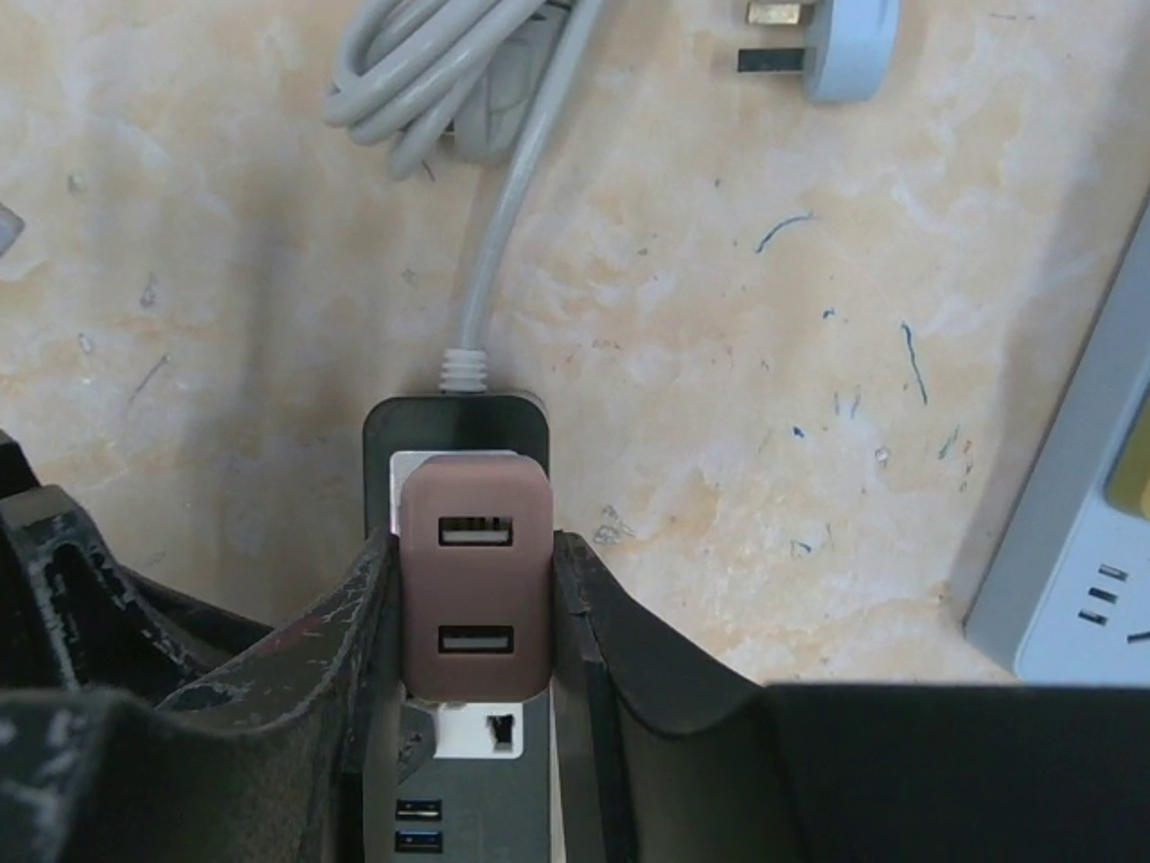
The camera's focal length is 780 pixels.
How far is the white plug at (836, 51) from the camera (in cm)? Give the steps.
Actual span ≈ 3.8 cm
Edge pixels: (743, 51), (892, 51)
Span in pixels = 892 - 743 = 149 px
Depth = focal length × actual span / span in pixels = 780 × 3.8 / 149 = 19.9 cm
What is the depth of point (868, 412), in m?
0.227
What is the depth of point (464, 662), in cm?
12.7
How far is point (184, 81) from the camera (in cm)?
22.5
